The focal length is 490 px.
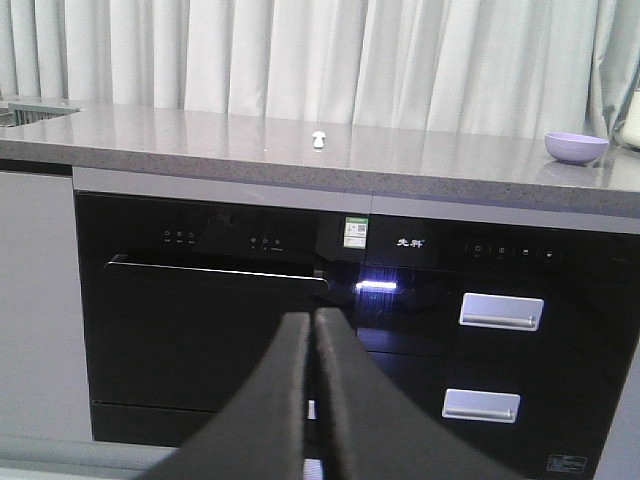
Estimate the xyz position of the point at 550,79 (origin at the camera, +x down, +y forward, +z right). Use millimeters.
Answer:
(-416, 1495, 721)

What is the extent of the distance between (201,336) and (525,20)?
1227mm

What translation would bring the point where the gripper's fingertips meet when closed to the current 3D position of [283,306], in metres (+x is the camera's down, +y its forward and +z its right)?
(0.153, 0.925, -0.052)

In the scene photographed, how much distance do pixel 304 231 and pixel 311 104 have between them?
2.186 ft

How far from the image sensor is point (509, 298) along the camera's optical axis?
1.030 meters

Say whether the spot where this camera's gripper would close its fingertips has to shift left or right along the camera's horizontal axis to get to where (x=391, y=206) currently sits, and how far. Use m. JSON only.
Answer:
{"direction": "right", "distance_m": 0.162}

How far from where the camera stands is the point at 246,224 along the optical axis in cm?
99.7

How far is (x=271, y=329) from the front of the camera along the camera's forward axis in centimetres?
106.5

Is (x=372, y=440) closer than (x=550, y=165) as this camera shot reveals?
Yes

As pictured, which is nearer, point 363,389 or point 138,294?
point 363,389

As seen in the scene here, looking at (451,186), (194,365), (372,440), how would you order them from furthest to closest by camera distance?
(194,365), (451,186), (372,440)

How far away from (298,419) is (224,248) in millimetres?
955

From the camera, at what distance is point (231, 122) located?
138.1 centimetres

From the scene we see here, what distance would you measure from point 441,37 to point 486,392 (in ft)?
3.221

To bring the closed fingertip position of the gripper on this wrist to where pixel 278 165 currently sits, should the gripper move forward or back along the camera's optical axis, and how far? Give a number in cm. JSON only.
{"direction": "forward", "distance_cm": 82.4}

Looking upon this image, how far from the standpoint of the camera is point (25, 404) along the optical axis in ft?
3.755

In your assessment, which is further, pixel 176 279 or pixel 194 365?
pixel 194 365

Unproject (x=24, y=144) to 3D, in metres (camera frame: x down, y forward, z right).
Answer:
(-0.143, 0.961, -0.541)

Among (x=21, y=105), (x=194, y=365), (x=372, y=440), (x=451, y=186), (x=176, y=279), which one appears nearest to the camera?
(x=372, y=440)

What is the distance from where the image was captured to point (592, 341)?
3.456ft

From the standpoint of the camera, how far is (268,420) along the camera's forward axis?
0.241 feet

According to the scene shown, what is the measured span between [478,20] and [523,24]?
4.93 inches

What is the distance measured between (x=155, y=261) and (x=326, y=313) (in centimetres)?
96.8

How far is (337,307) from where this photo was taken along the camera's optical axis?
1.046 meters

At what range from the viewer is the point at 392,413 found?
0.249 ft

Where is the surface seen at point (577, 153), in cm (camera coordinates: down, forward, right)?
(-14.6, 111.4, 59.6)

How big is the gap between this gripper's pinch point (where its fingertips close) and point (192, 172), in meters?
0.875
